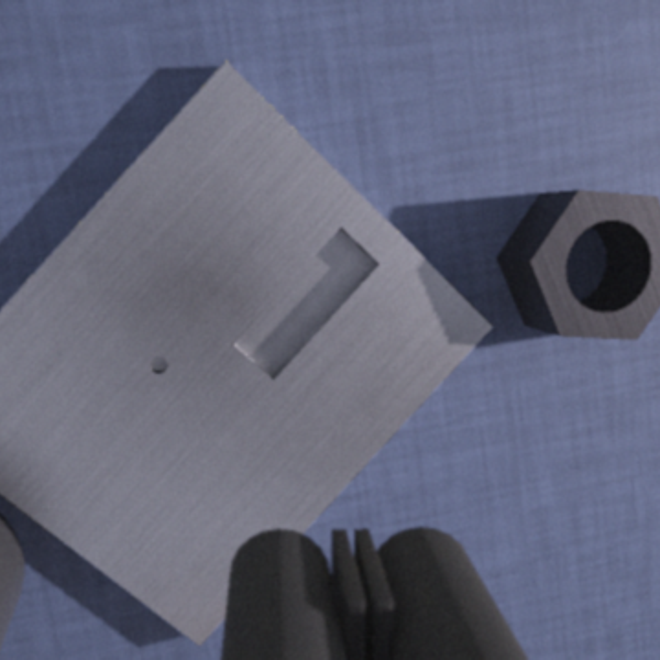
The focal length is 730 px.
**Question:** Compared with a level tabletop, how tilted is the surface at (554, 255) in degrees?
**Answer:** 0

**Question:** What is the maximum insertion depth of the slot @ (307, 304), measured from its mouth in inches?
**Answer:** 0.2

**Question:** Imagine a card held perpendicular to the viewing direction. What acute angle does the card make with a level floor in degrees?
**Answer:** 16

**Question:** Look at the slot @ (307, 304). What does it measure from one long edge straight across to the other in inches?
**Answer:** 0.6

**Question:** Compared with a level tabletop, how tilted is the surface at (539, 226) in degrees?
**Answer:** 90

